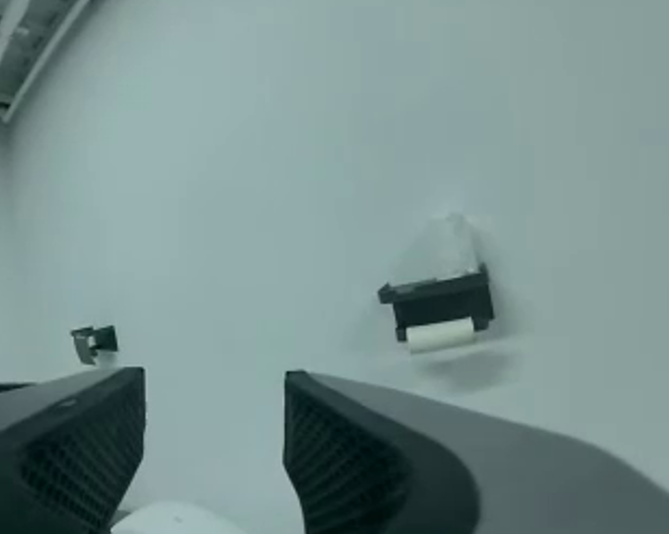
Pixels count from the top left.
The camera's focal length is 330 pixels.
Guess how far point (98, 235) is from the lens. Roughly 1.045m.
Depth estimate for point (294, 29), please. Roughly 0.668m.
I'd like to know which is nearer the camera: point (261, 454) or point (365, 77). Point (365, 77).
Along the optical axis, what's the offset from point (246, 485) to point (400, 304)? Roughly -0.201m.
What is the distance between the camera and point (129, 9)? Roughly 0.879m.
